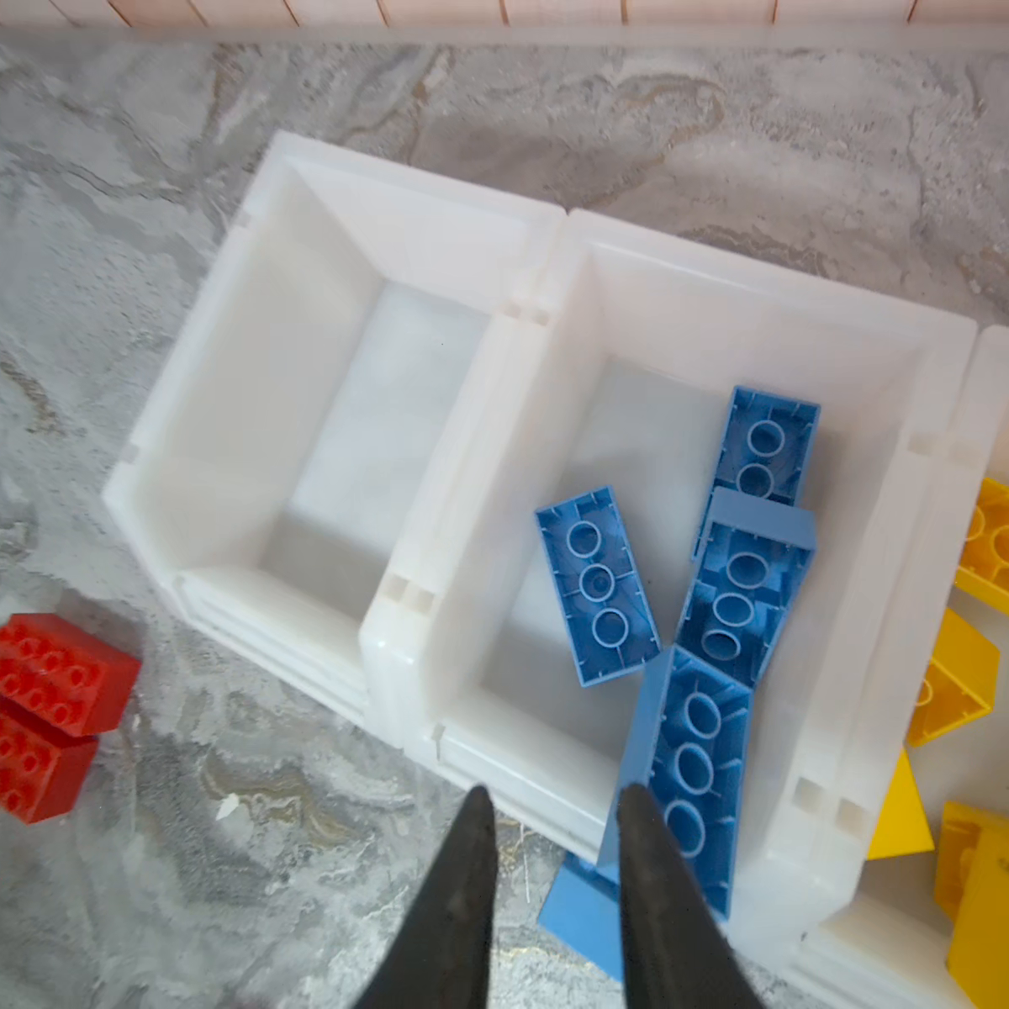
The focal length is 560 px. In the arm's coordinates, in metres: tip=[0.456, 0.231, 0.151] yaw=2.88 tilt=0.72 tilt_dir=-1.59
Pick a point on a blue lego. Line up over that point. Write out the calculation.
Blue lego: pixel (601, 597)
Where the gripper would land: (620, 711)
Offset right in the image ≈ -0.002 m
Offset up in the image ≈ 0.040 m
Image right, in the arm's axes = (cos(yaw), sin(yaw)) = (cos(2.88), sin(2.88)) = (-0.966, 0.259)
Image up, in the arm's axes = (-sin(yaw), cos(yaw)) = (-0.259, -0.966)
Move = offset right · image right + offset up · image up = -0.002 · (-0.966, 0.259) + 0.040 · (-0.259, -0.966) = (-0.008, -0.039) m
Target = tip + move = (0.456, 0.231) + (-0.008, -0.039) = (0.448, 0.192) m
Distance to move = √((-0.008)² + (-0.039)²) = 0.040 m
Lined up to begin with (within 0.02 m)? 0.040 ≥ 0.02, so no
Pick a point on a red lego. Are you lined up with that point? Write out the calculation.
Red lego: pixel (18, 758)
Where the gripper would land: (620, 711)
Offset right in the image ≈ -0.270 m
Offset up in the image ≈ -0.021 m
Image right, in the arm's axes = (cos(yaw), sin(yaw)) = (cos(2.88), sin(2.88)) = (-0.966, 0.259)
Image up, in the arm's axes = (-sin(yaw), cos(yaw)) = (-0.259, -0.966)
Move = offset right · image right + offset up · image up = -0.270 · (-0.966, 0.259) + (-0.021) · (-0.259, -0.966) = (0.266, -0.050) m
Target = tip + move = (0.456, 0.231) + (0.266, -0.050) = (0.722, 0.181) m
Distance to move = √(0.266² + (-0.050)²) = 0.271 m
Lined up (within 0.02 m)? 0.271 ≥ 0.02, so no
